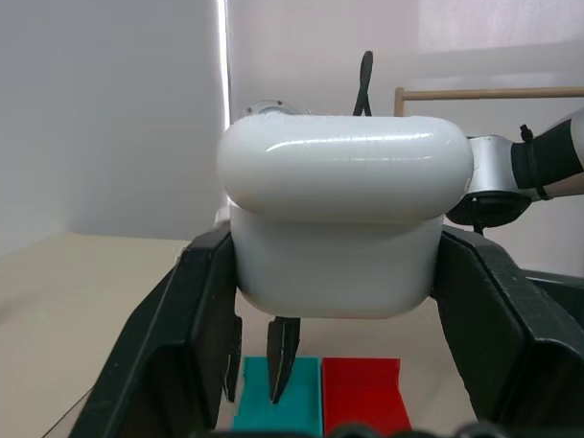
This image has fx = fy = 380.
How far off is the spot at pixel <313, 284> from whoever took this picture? Roughly 3.5 inches.
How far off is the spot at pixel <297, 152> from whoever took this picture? Roughly 2.8 inches.
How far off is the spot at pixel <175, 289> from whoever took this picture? Roughly 2.7 inches.
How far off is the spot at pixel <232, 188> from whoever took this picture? Roughly 3.0 inches.
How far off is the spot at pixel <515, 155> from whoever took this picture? Roughly 11.6 inches.
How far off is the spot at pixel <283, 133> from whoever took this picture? Roughly 2.9 inches.
